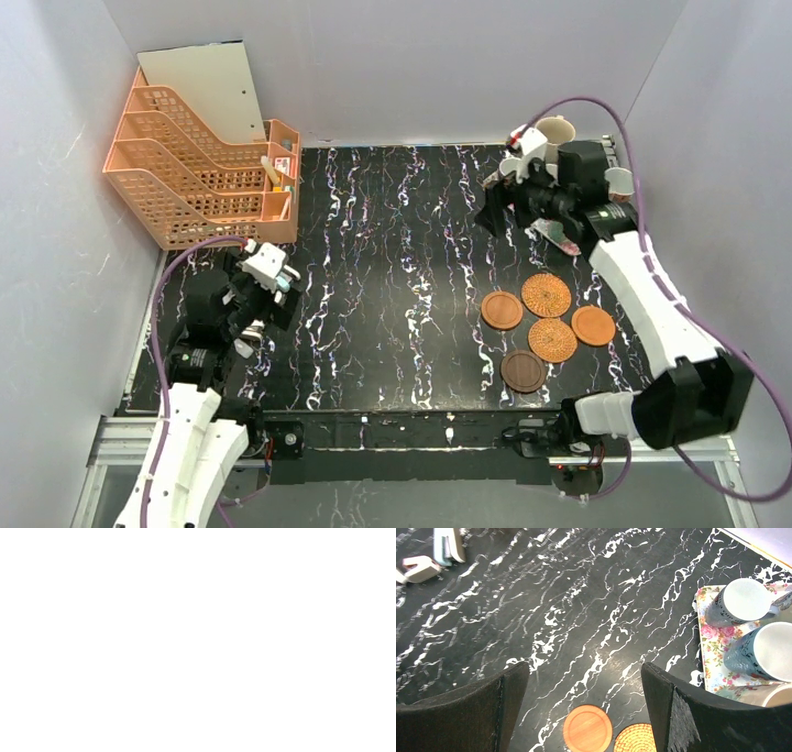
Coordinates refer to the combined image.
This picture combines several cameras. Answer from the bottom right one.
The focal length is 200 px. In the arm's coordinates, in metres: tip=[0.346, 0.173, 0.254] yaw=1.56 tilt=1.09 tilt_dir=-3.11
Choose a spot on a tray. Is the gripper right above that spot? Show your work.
Tray: pixel (713, 638)
Going straight down, the gripper lands at: (599, 678)
Offset right in the image ~ 0.220 m
Offset up in the image ~ 0.074 m
Image right, in the arm's axes = (cos(yaw), sin(yaw)) = (cos(1.56), sin(1.56)) = (0.011, 1.000)
Image up, in the arm's axes = (-sin(yaw), cos(yaw)) = (-1.000, 0.011)
Move = offset right * image right + offset up * image up = 0.220 * (0.011, 1.000) + 0.074 * (-1.000, 0.011) = (-0.072, 0.221) m
Target = tip + move = (0.346, 0.173) + (-0.072, 0.221) = (0.274, 0.394) m
Length of the move = sqrt((-0.072)**2 + 0.221**2) = 0.232 m
Lined up (within 0.02 m)? 0.232 >= 0.02, so no
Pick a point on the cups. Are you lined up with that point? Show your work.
Cups: pixel (743, 599)
Going straight down, the gripper lands at: (599, 678)
Offset right in the image ~ 0.226 m
Offset up in the image ~ 0.112 m
Image right, in the arm's axes = (cos(yaw), sin(yaw)) = (cos(1.56), sin(1.56)) = (0.011, 1.000)
Image up, in the arm's axes = (-sin(yaw), cos(yaw)) = (-1.000, 0.011)
Move = offset right * image right + offset up * image up = 0.226 * (0.011, 1.000) + 0.112 * (-1.000, 0.011) = (-0.110, 0.227) m
Target = tip + move = (0.346, 0.173) + (-0.110, 0.227) = (0.236, 0.400) m
Length of the move = sqrt((-0.110)**2 + 0.227**2) = 0.252 m
Lined up (within 0.02 m)? 0.252 >= 0.02, so no
